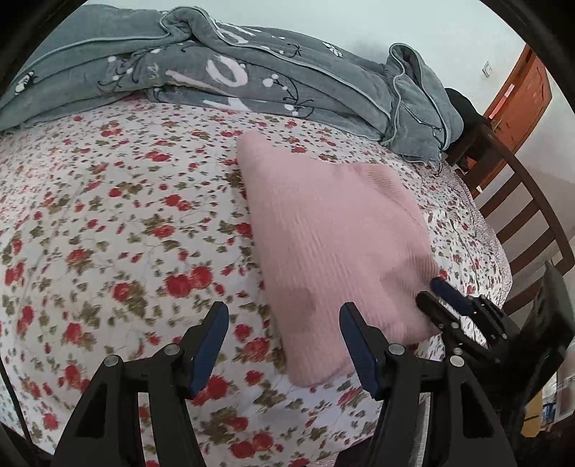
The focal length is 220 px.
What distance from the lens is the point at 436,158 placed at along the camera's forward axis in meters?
0.509

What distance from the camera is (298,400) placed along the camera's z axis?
16.1 centimetres

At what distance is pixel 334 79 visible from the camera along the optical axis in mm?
392

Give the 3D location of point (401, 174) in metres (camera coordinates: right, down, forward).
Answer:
(0.305, -0.196, 0.494)

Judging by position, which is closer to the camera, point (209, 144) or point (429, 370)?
point (429, 370)

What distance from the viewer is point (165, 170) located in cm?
24.3

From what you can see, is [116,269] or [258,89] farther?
[258,89]

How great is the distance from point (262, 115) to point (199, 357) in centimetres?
47.8

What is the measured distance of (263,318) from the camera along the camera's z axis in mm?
181

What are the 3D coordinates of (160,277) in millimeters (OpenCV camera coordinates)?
(-106, 24, 167)

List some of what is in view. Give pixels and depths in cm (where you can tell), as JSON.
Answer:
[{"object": "floral bedsheet", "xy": [107, 215], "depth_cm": 17.9}, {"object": "pink ribbed knit garment", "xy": [334, 230], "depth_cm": 19.0}, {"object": "crumpled grey blanket", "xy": [234, 79], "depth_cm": 34.7}, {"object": "orange door", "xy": [520, 96]}]

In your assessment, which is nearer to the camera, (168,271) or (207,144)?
(168,271)

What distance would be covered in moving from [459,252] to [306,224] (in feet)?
1.256

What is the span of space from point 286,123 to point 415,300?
1.386ft

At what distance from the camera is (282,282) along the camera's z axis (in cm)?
16.8

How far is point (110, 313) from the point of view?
133 millimetres

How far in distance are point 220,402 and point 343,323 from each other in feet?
0.380

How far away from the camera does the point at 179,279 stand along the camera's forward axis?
0.173 m
